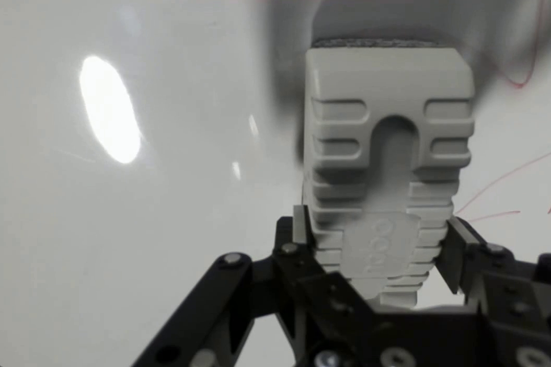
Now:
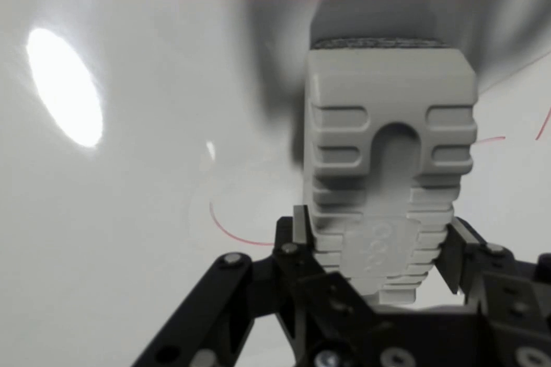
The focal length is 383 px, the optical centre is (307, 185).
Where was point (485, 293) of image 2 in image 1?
on the gripper
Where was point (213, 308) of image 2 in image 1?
on the gripper
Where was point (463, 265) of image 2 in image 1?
on the gripper
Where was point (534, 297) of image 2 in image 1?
on the gripper
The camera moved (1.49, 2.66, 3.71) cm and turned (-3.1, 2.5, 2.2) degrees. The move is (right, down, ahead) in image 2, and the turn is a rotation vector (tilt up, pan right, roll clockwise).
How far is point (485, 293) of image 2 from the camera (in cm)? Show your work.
In image 1: it moves with the camera, so can't triangulate
Depth ≈ 9.8 cm
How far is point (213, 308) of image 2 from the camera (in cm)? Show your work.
In image 1: it moves with the camera, so can't triangulate
Depth ≈ 10.0 cm
